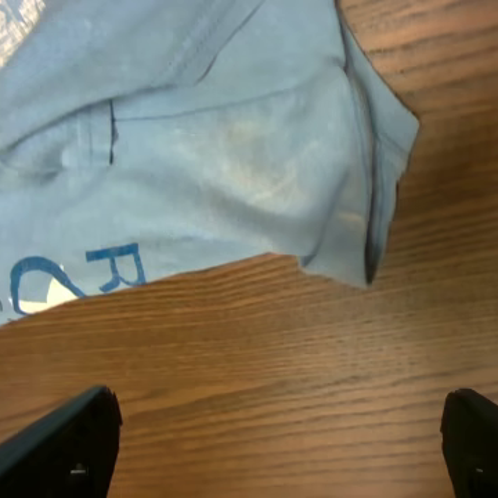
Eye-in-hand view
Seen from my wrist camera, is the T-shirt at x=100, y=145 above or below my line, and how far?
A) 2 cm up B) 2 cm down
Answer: A) 2 cm up
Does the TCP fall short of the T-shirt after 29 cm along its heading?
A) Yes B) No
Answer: B) No
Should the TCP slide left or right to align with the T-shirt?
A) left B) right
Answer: A) left
